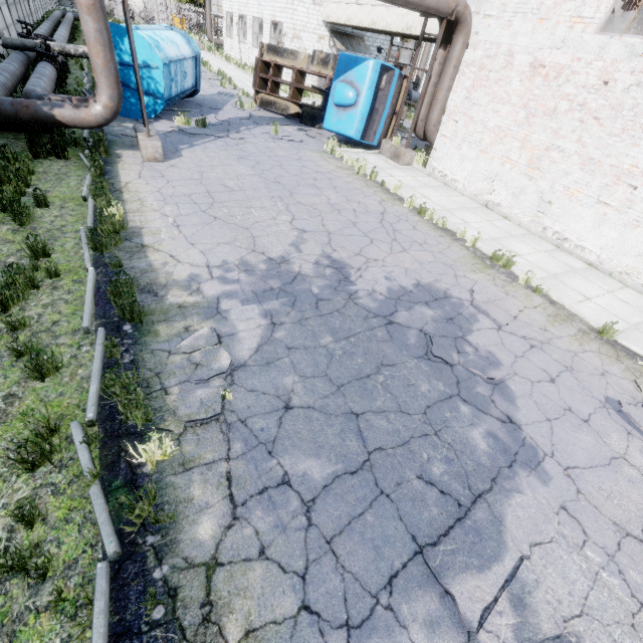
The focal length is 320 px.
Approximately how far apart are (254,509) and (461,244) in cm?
830

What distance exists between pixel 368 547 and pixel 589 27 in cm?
1298

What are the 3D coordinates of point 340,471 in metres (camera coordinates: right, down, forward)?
(0.21, 1.72, 3.69)

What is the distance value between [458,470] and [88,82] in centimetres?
2285

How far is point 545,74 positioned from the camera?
31.0ft

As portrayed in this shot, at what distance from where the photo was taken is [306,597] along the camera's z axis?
9.26ft

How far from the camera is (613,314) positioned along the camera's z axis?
24.2 feet

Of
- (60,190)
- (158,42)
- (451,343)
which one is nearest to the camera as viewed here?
(451,343)

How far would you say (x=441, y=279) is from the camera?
23.9 ft

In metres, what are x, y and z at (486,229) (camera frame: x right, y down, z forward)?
(5.16, -2.87, 10.05)

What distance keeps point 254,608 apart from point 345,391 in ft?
8.17

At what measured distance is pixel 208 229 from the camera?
7.28m

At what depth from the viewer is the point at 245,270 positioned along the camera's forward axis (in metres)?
6.32

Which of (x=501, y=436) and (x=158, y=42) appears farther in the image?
(x=158, y=42)

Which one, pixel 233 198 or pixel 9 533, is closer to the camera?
pixel 9 533

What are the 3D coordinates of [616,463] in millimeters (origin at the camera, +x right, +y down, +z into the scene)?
(4013, 1935, 4375)

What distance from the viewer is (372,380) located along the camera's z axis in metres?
4.77

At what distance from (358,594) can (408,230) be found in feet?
26.9

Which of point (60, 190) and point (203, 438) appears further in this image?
point (60, 190)

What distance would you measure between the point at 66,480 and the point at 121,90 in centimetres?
987

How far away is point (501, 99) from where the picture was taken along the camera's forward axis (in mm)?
10641

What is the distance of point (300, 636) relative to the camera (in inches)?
104

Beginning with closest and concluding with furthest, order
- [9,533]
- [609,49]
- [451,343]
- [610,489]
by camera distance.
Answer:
[9,533], [610,489], [451,343], [609,49]
